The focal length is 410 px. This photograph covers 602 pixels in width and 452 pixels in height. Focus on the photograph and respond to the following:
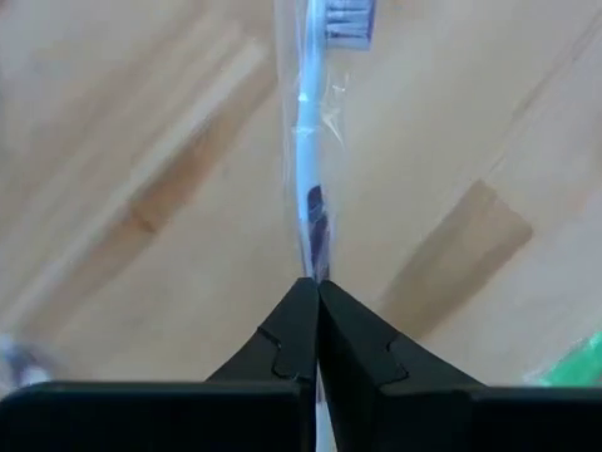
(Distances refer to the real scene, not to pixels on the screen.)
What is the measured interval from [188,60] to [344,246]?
95 mm

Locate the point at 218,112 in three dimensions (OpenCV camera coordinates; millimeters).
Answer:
(-32, -44, 156)

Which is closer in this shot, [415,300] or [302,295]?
[302,295]

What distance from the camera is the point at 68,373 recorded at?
145 mm

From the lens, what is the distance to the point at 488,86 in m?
0.174

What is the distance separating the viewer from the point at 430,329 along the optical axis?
0.166 meters

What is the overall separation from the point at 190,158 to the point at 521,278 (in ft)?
0.469

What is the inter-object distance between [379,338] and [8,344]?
0.468 feet

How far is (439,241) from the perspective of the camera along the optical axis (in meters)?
0.168

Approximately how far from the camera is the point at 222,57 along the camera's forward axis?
157 millimetres

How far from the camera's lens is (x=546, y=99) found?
178 mm

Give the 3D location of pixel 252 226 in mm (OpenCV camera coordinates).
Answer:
(-19, 0, 157)

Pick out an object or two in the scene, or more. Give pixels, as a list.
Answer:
- clear-wrapped purple-bristled toothbrush [307, 163]

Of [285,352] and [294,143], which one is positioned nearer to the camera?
[285,352]

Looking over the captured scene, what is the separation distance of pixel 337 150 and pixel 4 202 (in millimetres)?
128

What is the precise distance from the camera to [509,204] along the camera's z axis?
173 millimetres

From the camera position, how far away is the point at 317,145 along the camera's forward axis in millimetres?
162
